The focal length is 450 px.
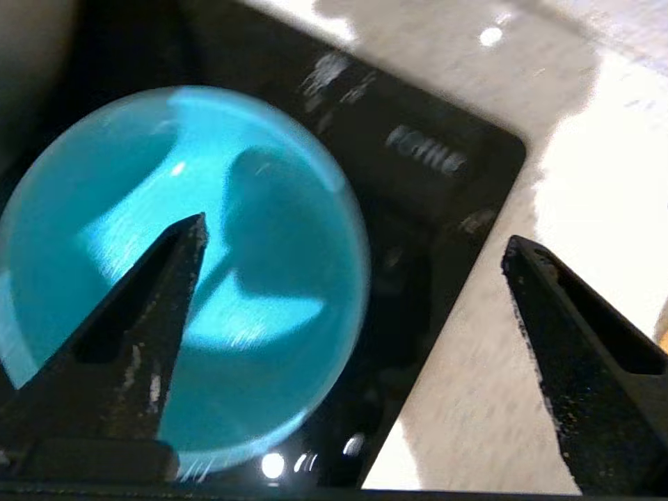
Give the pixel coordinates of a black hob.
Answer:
[422,181]

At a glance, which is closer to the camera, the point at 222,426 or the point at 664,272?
the point at 222,426

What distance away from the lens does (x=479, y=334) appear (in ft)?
0.679

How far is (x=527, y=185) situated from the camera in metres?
0.208

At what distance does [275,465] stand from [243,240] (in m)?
0.100

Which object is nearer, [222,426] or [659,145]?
[222,426]

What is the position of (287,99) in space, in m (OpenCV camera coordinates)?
(-0.021, -0.067, 0.201)

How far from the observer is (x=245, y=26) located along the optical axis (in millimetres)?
200

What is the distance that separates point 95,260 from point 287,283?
0.077 meters

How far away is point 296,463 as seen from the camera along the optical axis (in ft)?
0.644

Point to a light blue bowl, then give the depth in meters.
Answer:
[255,277], 0.184 meters

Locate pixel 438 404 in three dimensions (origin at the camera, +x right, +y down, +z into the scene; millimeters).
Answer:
(47, 70, 205)

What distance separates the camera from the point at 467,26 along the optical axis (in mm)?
208

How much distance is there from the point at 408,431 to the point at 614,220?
133 mm

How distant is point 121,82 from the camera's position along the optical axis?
0.195 meters

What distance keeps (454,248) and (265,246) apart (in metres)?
0.084

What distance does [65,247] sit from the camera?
0.167 meters

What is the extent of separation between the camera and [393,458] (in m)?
0.203
